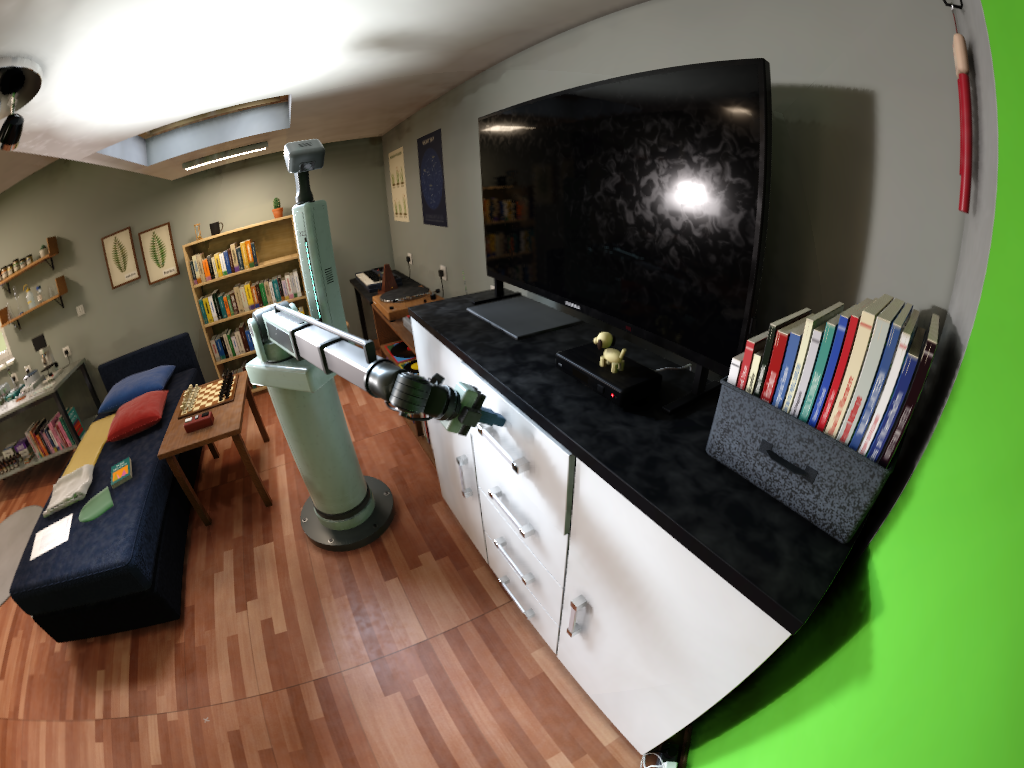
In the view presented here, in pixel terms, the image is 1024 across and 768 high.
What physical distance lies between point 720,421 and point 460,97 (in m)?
1.792

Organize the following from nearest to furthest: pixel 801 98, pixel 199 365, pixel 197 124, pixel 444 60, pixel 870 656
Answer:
pixel 870 656 → pixel 801 98 → pixel 444 60 → pixel 197 124 → pixel 199 365

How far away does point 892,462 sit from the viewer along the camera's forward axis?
336 mm

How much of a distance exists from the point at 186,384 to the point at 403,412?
250.8cm

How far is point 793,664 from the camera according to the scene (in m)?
0.468

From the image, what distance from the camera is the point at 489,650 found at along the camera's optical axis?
116.9cm

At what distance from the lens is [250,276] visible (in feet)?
8.683

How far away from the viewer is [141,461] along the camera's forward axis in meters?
1.388

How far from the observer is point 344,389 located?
2.872m

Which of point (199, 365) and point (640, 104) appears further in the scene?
point (199, 365)

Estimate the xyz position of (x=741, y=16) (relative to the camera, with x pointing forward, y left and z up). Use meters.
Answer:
(0.474, -0.473, 0.758)

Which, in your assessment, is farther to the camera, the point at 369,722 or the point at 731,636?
the point at 369,722

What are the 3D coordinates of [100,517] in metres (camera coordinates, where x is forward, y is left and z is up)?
(1.022, 1.825, -0.592)

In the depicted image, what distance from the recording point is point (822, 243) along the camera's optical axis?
0.564 m

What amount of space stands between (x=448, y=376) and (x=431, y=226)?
57.80 inches

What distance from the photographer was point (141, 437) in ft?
5.153

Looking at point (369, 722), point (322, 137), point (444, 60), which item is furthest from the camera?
point (322, 137)

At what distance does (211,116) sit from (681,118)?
2366 mm

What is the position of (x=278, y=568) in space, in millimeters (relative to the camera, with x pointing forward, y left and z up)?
(1435, 1036, -819)

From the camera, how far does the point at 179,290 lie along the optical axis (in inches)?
92.85

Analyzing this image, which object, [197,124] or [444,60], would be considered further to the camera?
[197,124]

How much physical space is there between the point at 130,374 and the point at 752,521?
369.7 centimetres

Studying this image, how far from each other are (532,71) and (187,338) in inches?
114.18
